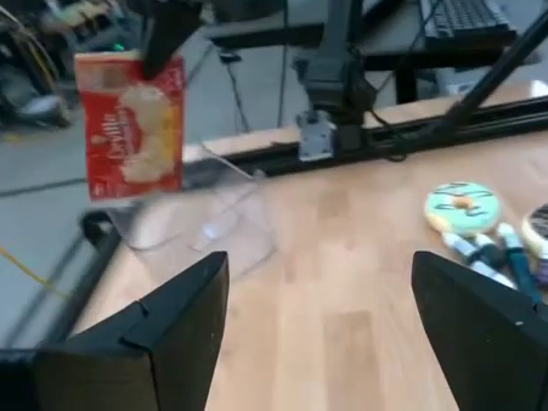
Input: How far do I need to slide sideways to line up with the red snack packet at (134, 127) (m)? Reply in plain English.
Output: The left/right displacement of the red snack packet at (134, 127) relative to the tool tip is 0.165 m to the left.
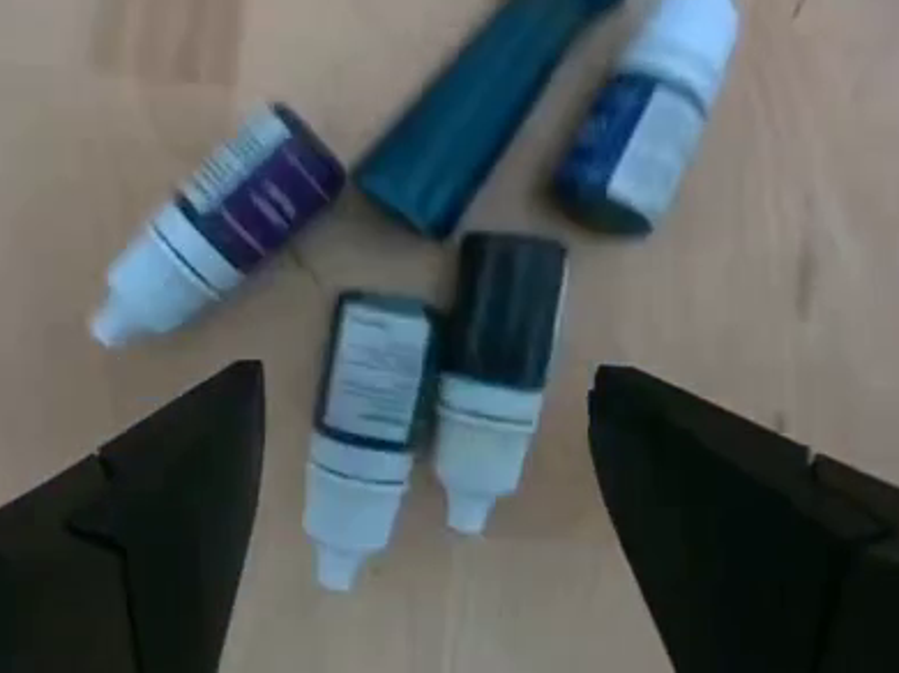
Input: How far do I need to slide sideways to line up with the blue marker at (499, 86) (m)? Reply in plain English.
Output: The left/right displacement of the blue marker at (499, 86) relative to the tool tip is 0.014 m to the right.
